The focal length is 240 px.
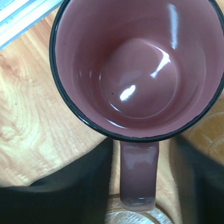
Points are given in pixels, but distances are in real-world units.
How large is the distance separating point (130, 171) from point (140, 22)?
0.254ft

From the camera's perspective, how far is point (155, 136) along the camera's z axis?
104 millimetres

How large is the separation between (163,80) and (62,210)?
101 millimetres

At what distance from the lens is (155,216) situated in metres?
0.221

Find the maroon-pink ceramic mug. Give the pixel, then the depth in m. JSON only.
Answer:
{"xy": [140, 52], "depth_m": 0.139}

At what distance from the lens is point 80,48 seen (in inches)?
4.85

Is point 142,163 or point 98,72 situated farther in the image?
point 98,72

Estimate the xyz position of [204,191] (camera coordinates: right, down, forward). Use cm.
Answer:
(2.4, 2.1, 6.2)

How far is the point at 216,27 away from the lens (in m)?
0.103

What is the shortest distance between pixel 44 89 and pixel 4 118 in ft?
0.149

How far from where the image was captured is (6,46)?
24.5 cm

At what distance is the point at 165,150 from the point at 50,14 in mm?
171

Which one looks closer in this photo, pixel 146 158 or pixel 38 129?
pixel 146 158

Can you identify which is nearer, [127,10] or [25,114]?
[127,10]

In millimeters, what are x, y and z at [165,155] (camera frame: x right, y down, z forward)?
(51, 42, 228)

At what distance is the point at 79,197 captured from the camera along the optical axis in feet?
0.219

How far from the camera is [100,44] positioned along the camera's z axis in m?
0.132

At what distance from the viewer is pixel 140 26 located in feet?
0.427
